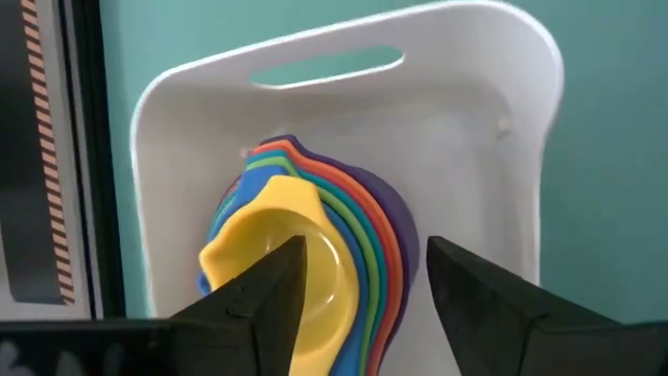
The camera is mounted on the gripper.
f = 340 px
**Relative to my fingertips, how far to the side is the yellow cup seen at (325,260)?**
left: 0.014 m

